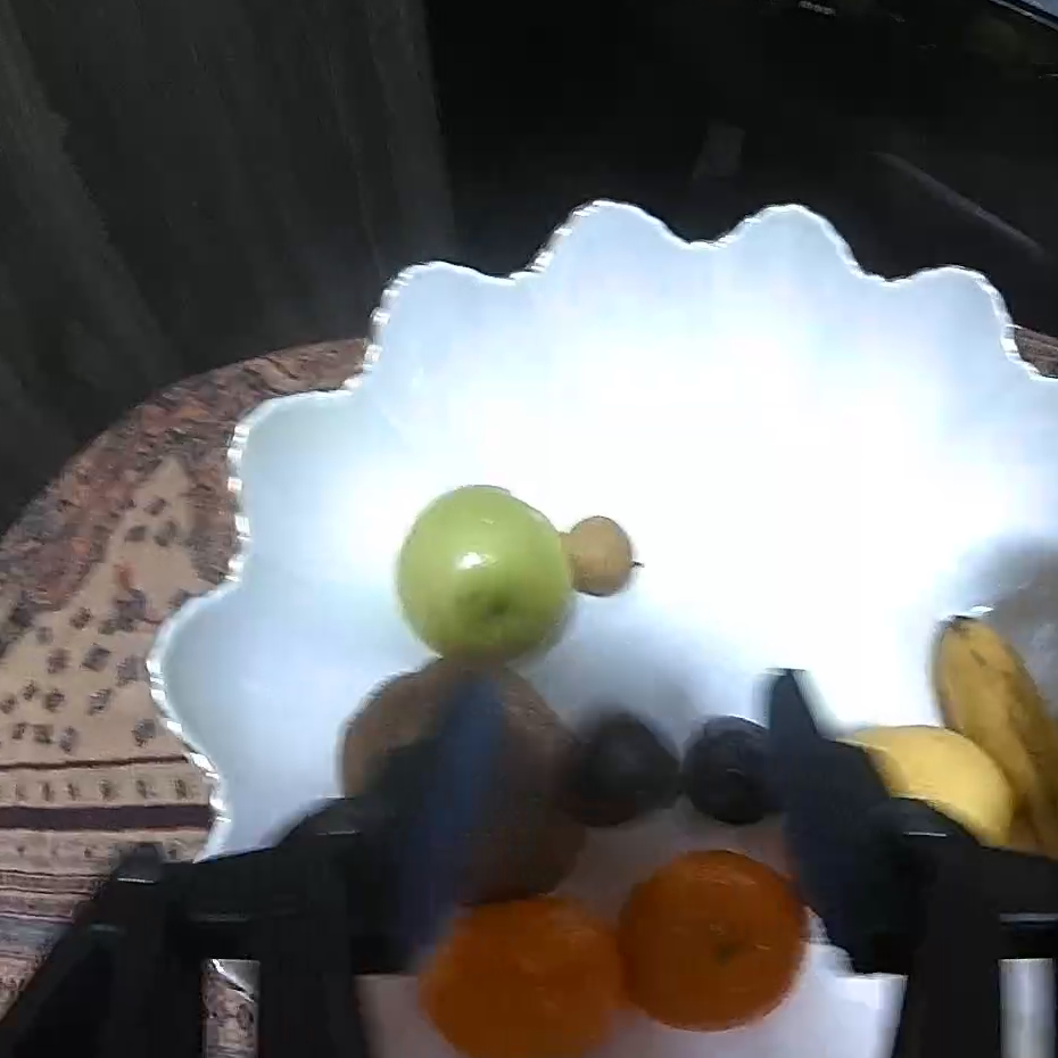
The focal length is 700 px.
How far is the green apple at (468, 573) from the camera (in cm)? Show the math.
Actual size ≈ 4.5 cm
Endpoints: (396, 573), (570, 573)
Size in pixels = 570 - 396 = 174 px
Distance from the camera = focal length · actual size / size in pixels = 700 · 4.5 / 174 = 18.1 cm
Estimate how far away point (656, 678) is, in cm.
19.9
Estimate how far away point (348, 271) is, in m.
0.45
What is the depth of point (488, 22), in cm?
32.2
